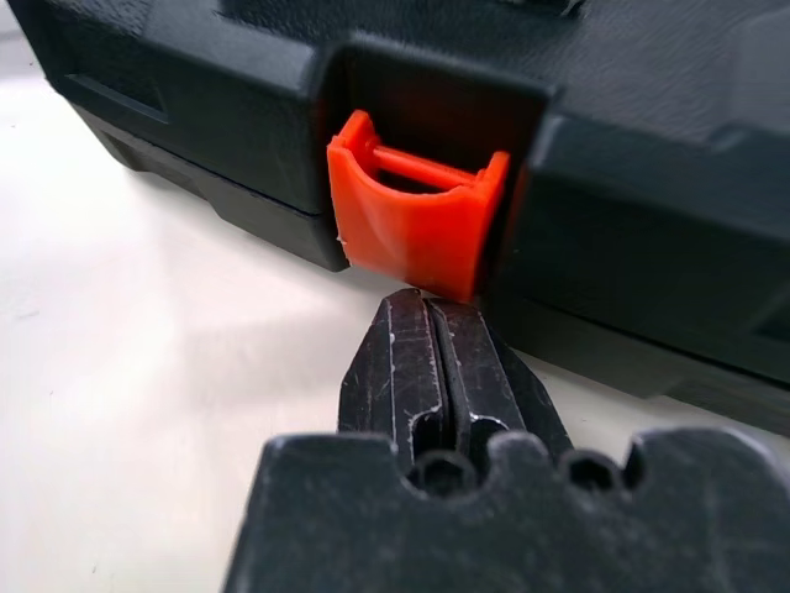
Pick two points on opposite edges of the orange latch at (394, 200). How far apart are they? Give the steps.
Real span ≈ 2.5 cm
Endpoints: (329, 182), (488, 228)
Apparent span = √((488 − 329)² + (228 − 182)²) = 166 px
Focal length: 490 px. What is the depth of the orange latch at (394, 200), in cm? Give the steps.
Depth = focal length × real span ÷ apparent span = 490 × 2.5 ÷ 166 = 7.4 cm
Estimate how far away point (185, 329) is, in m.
0.112
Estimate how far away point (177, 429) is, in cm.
10.0
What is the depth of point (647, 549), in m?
0.041
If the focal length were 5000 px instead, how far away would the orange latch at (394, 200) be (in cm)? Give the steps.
Depth = focal length × real span ÷ apparent span = 5000 × 2.5 ÷ 166 = 75.3 cm
